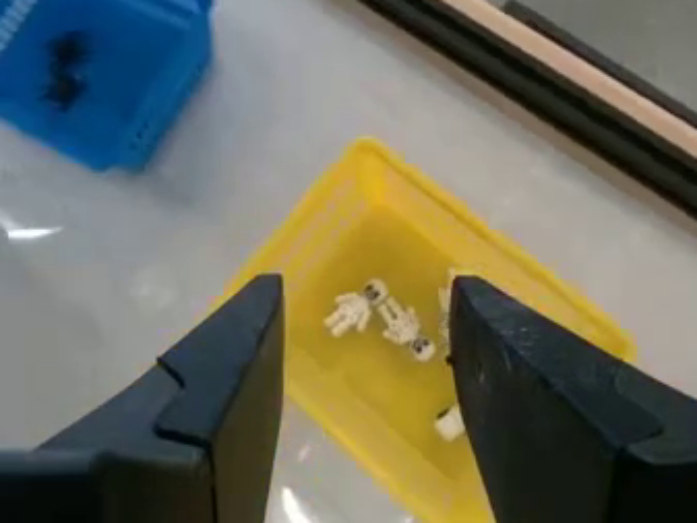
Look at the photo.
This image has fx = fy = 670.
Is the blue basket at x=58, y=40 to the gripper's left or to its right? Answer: left
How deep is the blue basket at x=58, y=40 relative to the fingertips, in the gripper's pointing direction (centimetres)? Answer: 33.3 centimetres
